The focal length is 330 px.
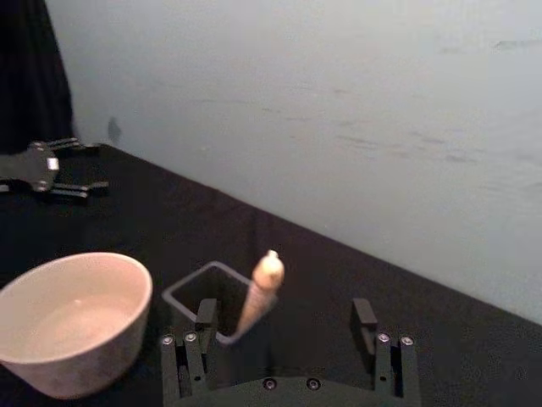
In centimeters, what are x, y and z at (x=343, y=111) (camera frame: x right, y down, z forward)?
(9.9, -12.4, 44.6)

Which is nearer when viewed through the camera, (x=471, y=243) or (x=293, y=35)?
(x=471, y=243)

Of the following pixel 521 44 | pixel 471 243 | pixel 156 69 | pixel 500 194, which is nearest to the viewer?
pixel 521 44

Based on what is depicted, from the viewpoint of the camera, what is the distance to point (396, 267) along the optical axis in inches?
18.05

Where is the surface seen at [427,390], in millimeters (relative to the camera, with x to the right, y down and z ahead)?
(144, 170, 301)

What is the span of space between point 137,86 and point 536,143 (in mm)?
698

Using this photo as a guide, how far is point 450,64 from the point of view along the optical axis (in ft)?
1.16

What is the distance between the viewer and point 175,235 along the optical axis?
1.660 feet

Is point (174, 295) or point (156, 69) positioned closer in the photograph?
point (174, 295)

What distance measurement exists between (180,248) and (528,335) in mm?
432

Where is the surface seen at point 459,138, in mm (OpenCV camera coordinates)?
(214, -73, 372)

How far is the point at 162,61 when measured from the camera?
0.64 metres

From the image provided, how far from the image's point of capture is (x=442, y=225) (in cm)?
41.7

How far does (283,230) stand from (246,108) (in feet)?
0.68

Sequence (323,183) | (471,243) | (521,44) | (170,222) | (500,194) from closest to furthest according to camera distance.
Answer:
1. (521,44)
2. (500,194)
3. (471,243)
4. (323,183)
5. (170,222)

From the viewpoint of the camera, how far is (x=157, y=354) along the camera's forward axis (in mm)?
316

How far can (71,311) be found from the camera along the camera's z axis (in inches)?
13.38

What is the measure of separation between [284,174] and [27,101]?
77.3 centimetres

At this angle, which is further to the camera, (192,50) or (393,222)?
(192,50)

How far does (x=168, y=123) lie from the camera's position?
2.266 feet

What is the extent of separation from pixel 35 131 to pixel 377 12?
0.93m

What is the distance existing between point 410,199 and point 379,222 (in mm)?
57

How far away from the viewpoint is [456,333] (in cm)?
35.8
